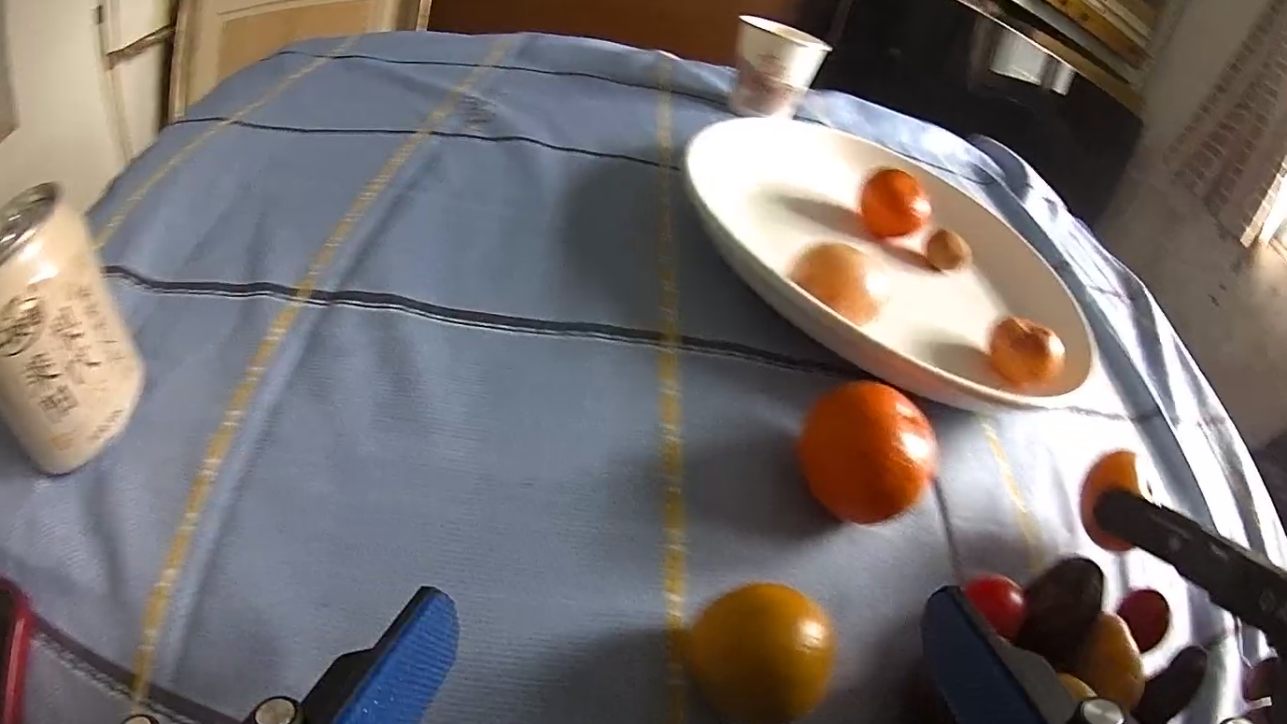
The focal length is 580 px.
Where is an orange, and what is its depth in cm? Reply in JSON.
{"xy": [865, 448], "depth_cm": 16.9}
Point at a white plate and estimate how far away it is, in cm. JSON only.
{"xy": [771, 187], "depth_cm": 32.6}
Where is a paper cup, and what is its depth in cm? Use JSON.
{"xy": [777, 61], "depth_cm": 38.8}
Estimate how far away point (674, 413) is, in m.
0.207
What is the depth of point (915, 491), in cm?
17.4
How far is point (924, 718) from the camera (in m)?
0.155
